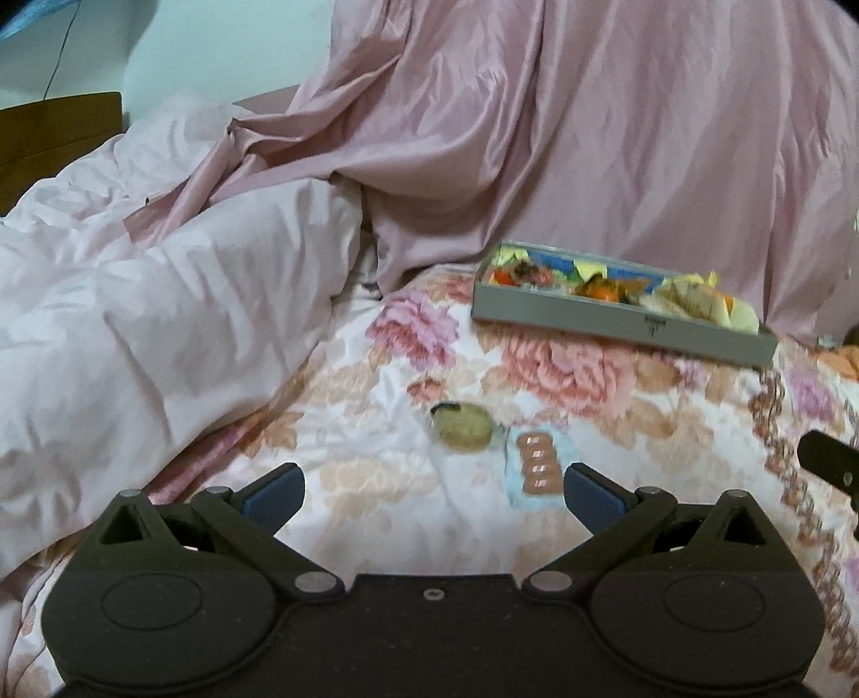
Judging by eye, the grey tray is 35 cm from the camera.
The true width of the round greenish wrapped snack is 5 cm.
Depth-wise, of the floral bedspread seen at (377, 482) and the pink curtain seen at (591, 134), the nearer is the floral bedspread.
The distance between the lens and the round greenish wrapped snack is 33 cm.
